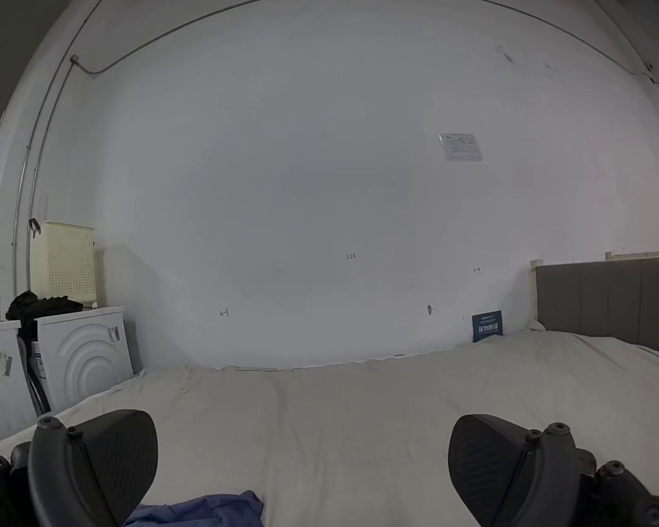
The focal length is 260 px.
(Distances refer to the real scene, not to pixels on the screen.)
spatial distance the spot at (x=327, y=333) to the spot at (x=201, y=331) = 0.646 metres.
spatial distance the spot at (x=192, y=312) to the spot at (x=156, y=226) = 0.539 metres.
spatial distance the spot at (x=349, y=309) to the spot at (x=111, y=382) = 1.253 metres.
the spot at (x=281, y=257) depth = 1.196 metres.
the spot at (x=111, y=382) range from camera = 0.891 metres.
